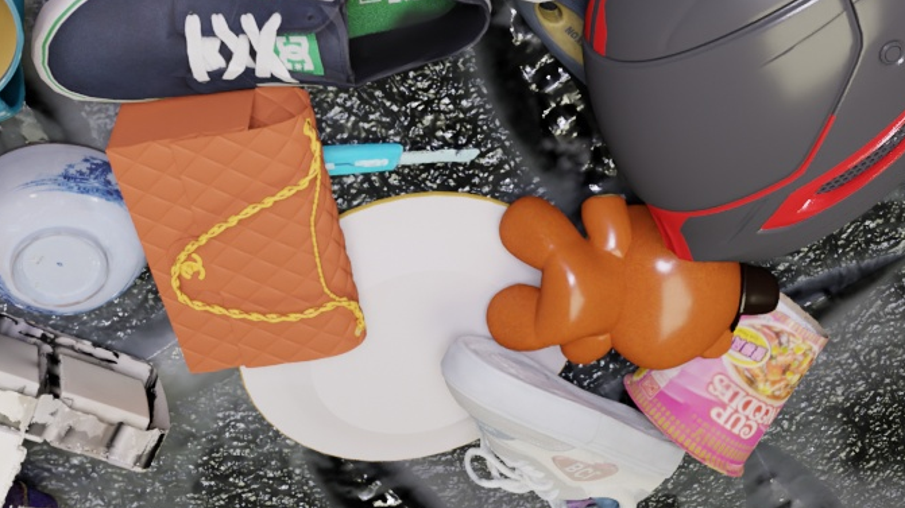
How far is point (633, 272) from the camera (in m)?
0.706
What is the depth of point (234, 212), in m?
0.662
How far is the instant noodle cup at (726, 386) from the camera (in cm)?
81.8
